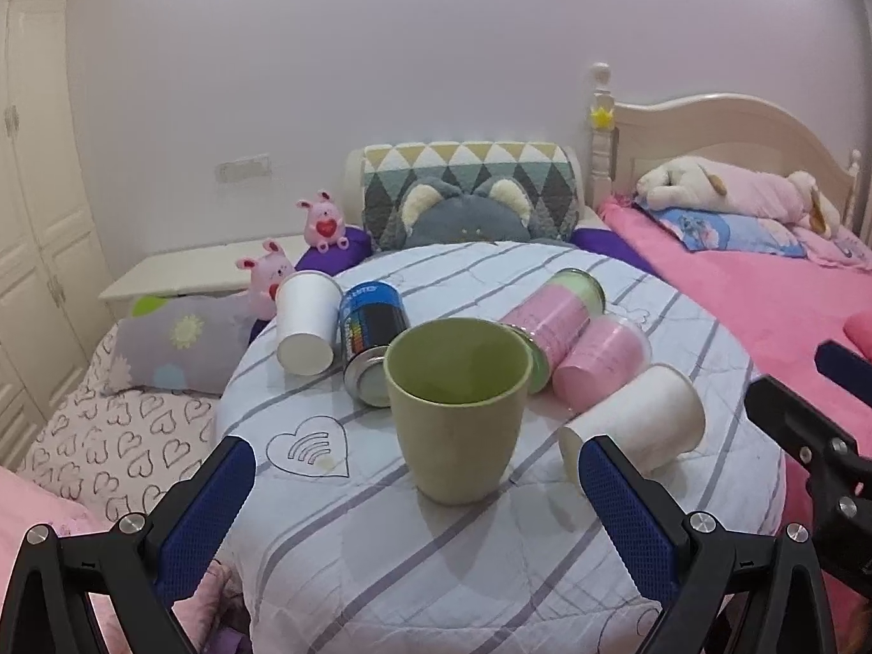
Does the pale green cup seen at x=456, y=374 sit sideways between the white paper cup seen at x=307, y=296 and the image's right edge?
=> yes
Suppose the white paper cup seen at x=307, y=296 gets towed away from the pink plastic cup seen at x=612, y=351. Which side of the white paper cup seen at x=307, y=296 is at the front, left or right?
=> left
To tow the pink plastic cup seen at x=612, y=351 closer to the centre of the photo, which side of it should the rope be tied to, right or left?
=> left
